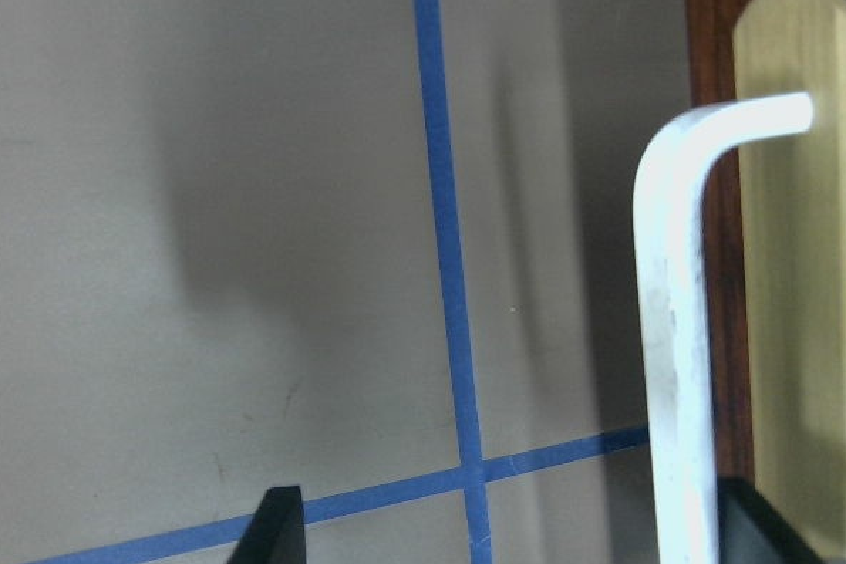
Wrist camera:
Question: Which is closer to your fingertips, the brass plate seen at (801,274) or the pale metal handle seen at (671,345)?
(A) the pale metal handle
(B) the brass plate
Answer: A

